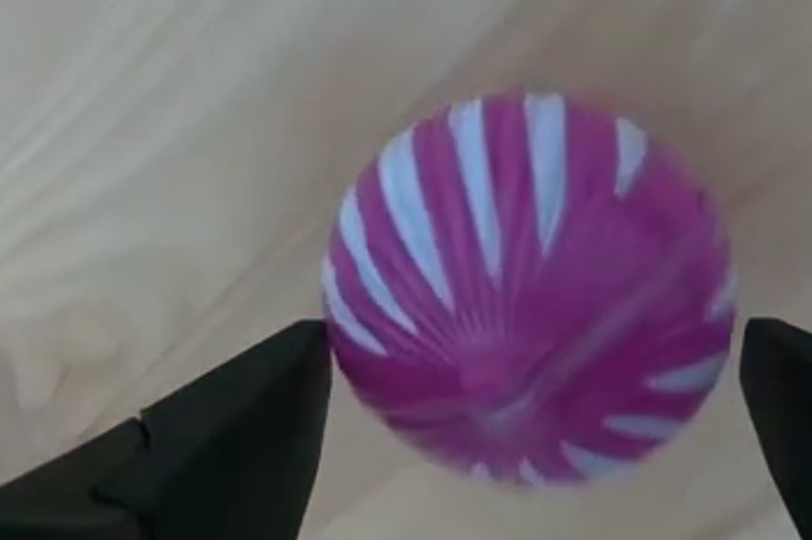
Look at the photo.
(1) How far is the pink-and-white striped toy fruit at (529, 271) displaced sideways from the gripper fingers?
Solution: 0.4 centimeters to the left
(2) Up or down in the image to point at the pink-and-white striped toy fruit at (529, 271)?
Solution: up
